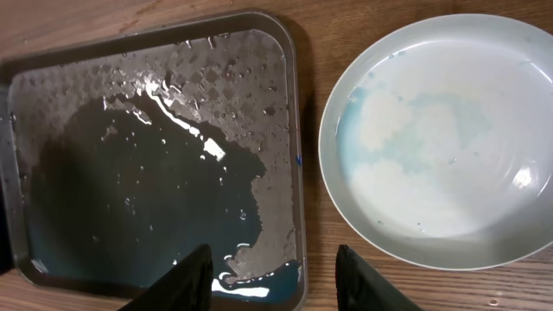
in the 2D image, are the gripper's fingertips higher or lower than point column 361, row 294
The gripper's fingertips are higher in the 2D image.

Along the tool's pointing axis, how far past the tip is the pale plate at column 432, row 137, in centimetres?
14.1 centimetres from the fingertips.

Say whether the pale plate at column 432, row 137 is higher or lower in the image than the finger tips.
In the image, the pale plate at column 432, row 137 appears higher than the finger tips.

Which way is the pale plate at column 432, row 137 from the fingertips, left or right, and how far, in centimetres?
12.8 centimetres right.

